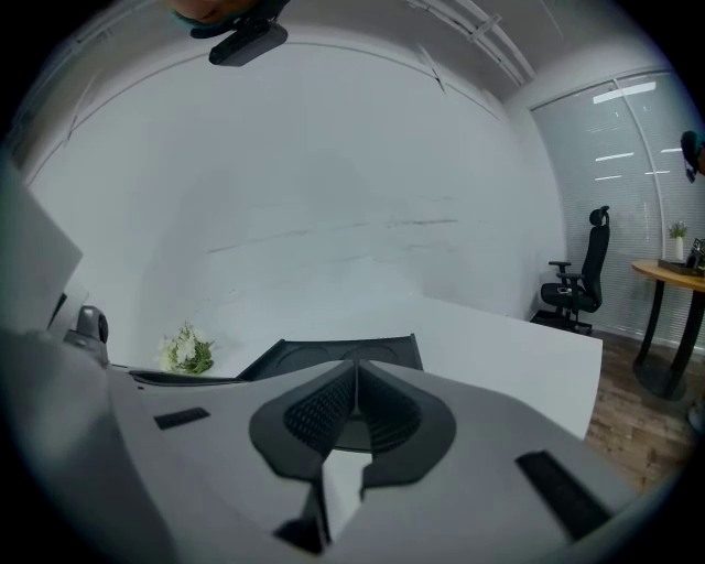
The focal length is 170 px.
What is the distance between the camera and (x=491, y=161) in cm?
79.9

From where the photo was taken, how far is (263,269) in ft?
1.432

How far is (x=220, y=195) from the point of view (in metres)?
0.371

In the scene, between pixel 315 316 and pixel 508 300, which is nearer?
pixel 315 316

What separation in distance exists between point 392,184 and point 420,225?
0.186 m

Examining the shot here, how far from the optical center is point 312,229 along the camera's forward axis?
473mm

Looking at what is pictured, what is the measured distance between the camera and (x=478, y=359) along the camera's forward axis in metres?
0.242

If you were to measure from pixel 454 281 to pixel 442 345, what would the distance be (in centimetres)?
49.3

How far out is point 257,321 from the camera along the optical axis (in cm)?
44.2

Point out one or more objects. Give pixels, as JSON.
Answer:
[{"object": "office chair", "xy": [583, 281]}]

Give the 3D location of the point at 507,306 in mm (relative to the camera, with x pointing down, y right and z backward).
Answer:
(195, 1104, -951)

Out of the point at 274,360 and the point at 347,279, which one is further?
the point at 347,279

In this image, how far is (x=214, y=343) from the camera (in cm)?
39.7

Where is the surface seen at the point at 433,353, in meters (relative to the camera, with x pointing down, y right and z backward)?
(0.144, 0.154, -0.294)

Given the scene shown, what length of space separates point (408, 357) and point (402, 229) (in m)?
0.486

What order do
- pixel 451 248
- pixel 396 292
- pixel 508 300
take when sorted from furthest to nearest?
1. pixel 508 300
2. pixel 451 248
3. pixel 396 292

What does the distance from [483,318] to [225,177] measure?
0.811 m

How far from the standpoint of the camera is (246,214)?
15.89 inches
